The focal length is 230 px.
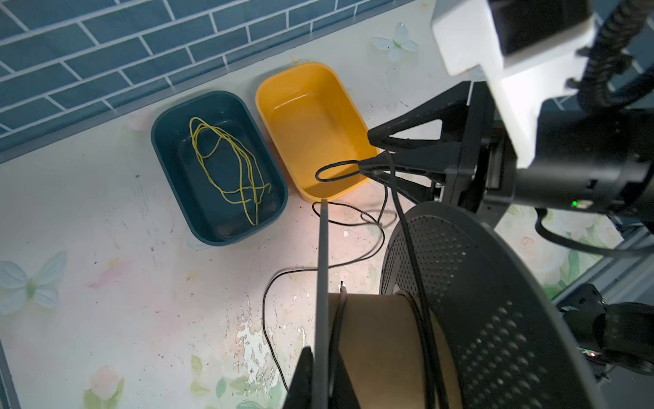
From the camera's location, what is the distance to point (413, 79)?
1.746 feet

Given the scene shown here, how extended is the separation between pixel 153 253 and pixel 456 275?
46.6 centimetres

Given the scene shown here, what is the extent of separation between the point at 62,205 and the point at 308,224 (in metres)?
0.439

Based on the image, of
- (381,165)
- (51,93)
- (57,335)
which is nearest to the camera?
(381,165)

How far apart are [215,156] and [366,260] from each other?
1.137ft

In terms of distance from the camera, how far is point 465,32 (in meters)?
0.090

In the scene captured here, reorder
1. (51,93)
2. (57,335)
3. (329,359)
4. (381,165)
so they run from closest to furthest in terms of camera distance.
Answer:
(329,359), (381,165), (57,335), (51,93)

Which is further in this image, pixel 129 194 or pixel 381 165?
pixel 129 194

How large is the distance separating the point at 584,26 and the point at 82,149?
2.110ft

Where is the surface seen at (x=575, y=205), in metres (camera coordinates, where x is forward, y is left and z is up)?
(0.138, -0.155, 0.011)

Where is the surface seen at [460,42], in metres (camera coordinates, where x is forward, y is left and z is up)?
(0.093, -0.058, 0.069)

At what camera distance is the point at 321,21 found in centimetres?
54.4

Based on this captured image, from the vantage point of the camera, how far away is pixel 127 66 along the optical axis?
422 mm

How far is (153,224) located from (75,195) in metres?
0.148

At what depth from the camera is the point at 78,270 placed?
389mm

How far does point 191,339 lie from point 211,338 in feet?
0.104

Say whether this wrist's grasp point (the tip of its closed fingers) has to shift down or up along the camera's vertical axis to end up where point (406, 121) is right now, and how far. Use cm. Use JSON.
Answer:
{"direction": "up", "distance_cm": 12.6}

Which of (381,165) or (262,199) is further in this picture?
(262,199)

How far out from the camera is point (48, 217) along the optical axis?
0.401 m

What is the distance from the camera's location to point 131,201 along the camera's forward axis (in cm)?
41.9

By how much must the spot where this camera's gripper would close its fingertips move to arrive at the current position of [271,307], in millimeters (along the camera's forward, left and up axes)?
(311, 81, -88)

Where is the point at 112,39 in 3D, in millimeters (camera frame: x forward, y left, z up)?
(376, 336, 284)

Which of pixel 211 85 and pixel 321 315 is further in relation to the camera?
pixel 211 85

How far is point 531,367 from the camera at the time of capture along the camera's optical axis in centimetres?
6.7

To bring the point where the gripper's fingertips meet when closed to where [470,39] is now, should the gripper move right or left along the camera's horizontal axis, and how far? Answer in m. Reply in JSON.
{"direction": "right", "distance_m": 0.061}

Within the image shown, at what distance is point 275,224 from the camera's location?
434 millimetres

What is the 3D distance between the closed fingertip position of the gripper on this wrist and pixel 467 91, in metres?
0.184
